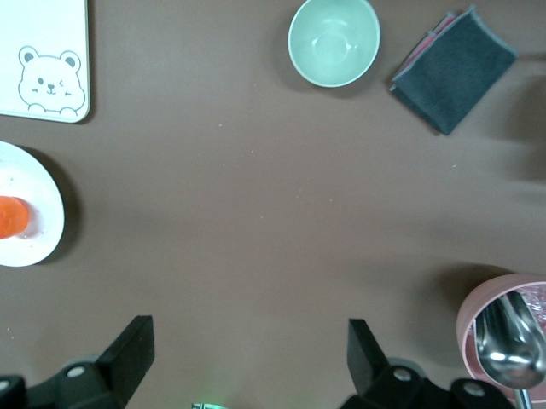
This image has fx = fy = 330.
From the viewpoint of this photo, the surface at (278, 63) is 50.3 centimetres away.
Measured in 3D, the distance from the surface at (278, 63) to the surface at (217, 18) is 11.5 centimetres.
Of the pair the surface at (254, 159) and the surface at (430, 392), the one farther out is the surface at (254, 159).
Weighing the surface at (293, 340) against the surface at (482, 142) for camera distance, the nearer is the surface at (482, 142).
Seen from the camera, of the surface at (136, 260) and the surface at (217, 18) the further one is the surface at (136, 260).
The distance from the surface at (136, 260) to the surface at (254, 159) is 29.0 centimetres.
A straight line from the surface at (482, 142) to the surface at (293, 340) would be 46.1 centimetres long.
